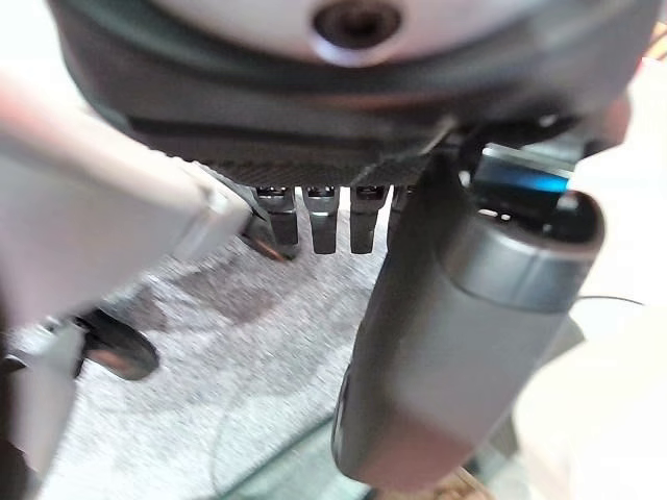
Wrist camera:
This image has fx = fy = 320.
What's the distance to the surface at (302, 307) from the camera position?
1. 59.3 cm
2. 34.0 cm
1
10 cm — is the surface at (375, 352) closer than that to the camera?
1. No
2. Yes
2
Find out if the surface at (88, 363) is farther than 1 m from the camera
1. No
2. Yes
1
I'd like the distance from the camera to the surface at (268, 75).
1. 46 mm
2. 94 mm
1
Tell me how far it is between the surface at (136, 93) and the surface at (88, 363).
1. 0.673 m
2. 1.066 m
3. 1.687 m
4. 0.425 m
1
